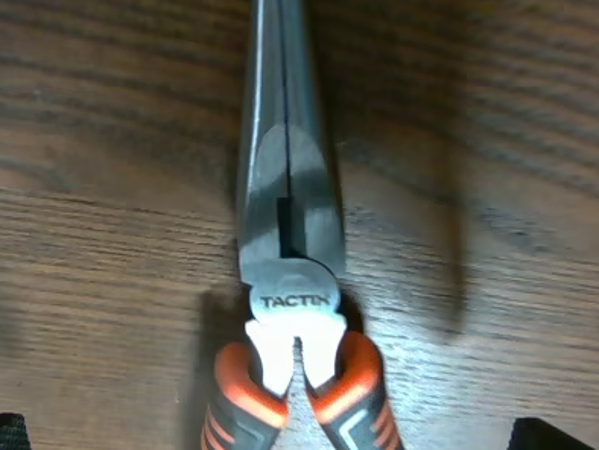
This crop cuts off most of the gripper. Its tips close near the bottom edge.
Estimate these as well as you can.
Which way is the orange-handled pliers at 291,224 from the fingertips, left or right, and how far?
0.4 cm right
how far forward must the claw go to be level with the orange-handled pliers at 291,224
about 0.6 cm
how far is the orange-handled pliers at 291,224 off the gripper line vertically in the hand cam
4.2 cm up
